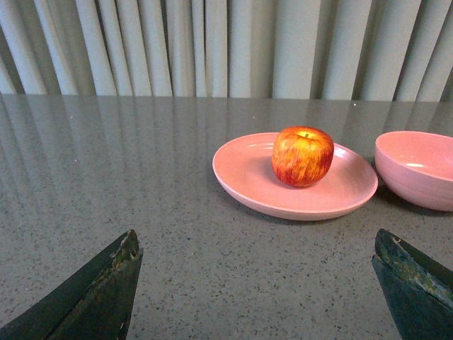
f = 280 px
Question: To grasp the apple, what opening width is needed?
Answer: 6.5 centimetres

Question: What distance separates the apple from the camera?
Answer: 30.0 centimetres

Question: How far does the camera sit from the plate?
Answer: 36.9 centimetres

